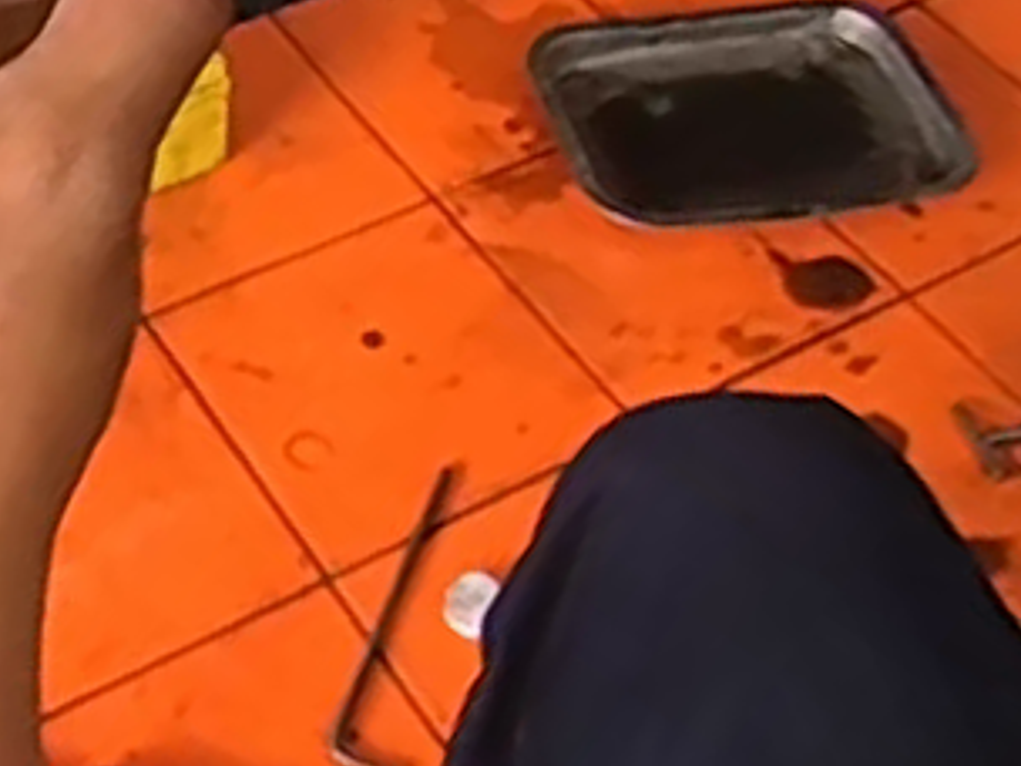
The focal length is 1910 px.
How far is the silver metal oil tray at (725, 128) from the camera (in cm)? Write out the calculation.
Endpoints: (552, 134), (947, 96)
Real span ≈ 25.1 cm
Apparent span = √((947 - 552)² + (134 - 96)²) = 397 px
Distance = focal length · real span / apparent span = 1910 · 25.1 / 397 = 120.8 cm
